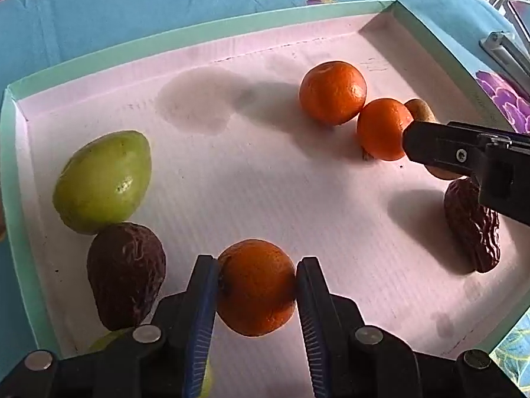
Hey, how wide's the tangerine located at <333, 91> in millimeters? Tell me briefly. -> The span of the tangerine located at <333, 91> from edge to edge is 36 millimetres.
